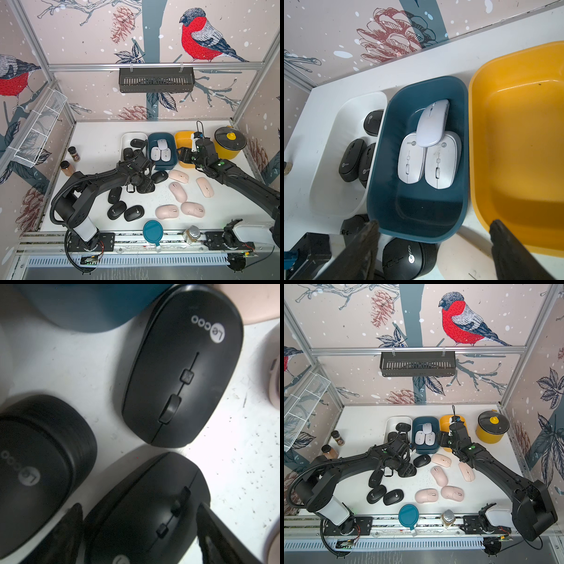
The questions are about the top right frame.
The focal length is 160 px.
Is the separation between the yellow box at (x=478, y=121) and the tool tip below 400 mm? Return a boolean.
true

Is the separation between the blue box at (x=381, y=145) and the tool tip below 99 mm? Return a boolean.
false

